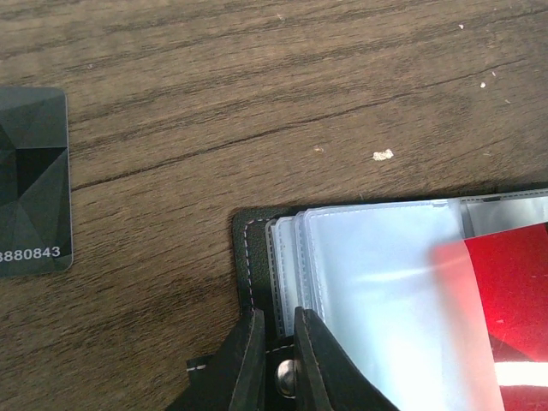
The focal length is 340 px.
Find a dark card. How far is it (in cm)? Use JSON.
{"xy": [35, 183], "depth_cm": 9.3}
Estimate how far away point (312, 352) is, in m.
0.067
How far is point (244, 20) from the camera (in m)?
0.118
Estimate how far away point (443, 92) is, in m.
0.136
